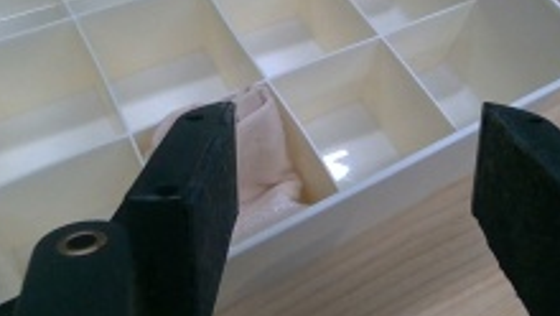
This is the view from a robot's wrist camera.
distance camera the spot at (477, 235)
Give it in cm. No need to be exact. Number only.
25
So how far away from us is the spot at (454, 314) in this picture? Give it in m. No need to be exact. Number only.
0.23
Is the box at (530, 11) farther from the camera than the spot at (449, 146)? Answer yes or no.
Yes.
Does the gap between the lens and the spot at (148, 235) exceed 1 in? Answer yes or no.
Yes.
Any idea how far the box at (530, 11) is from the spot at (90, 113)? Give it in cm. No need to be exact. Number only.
21
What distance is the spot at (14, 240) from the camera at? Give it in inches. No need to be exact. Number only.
9
